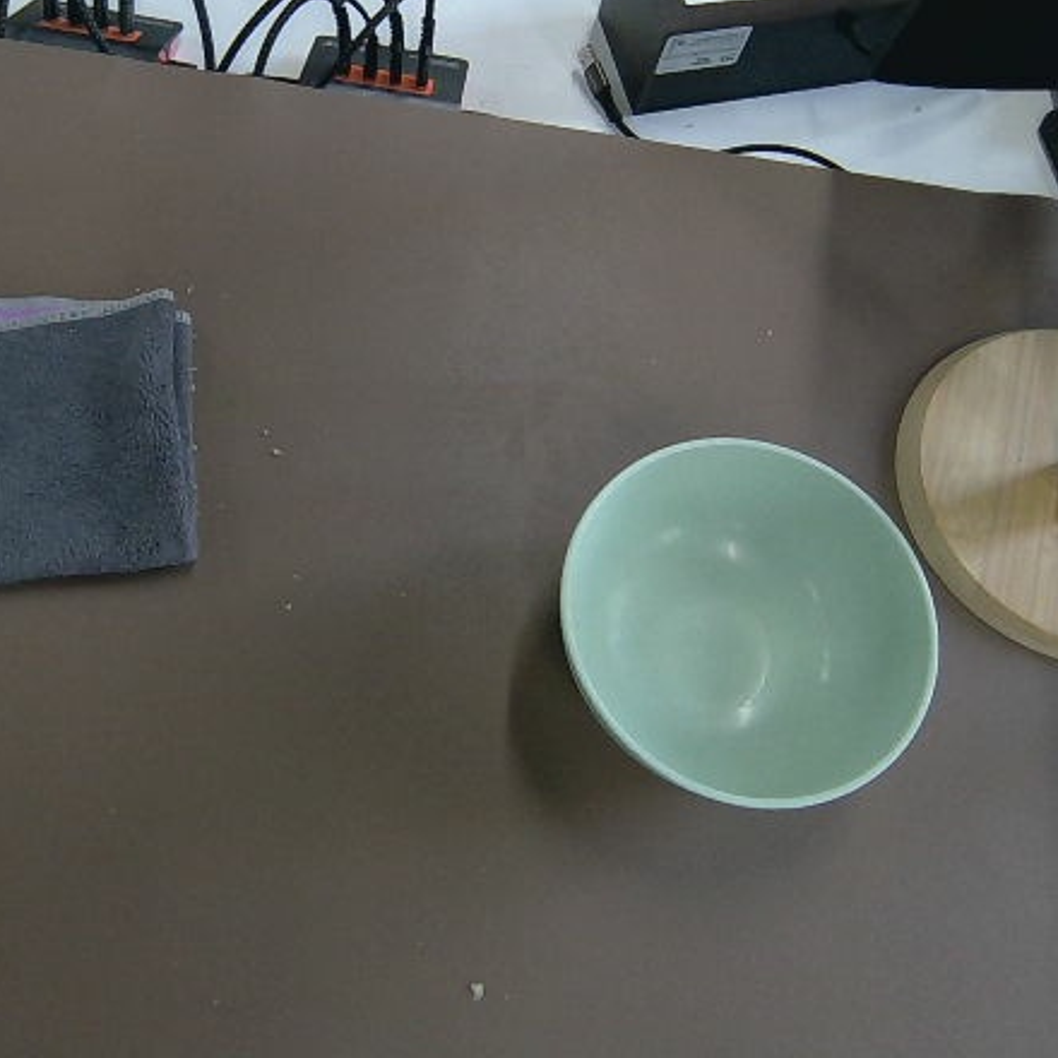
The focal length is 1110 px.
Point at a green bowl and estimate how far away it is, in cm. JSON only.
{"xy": [751, 619], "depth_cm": 43.8}
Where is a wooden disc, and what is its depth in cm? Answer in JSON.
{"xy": [1013, 402], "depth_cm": 47.9}
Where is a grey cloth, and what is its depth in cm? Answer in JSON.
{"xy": [37, 426], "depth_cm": 46.0}
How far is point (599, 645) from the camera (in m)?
0.42
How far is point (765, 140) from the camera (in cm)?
66.3
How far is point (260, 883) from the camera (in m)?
0.41
